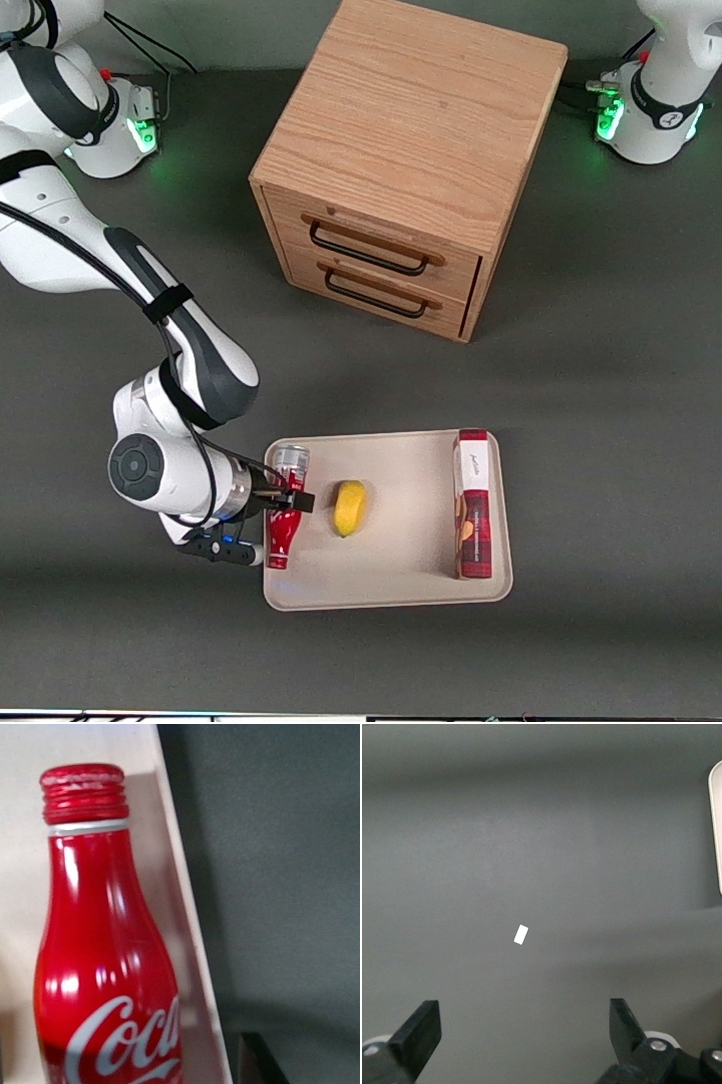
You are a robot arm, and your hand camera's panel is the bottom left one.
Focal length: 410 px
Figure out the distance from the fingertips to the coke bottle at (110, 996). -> 1.5 inches.
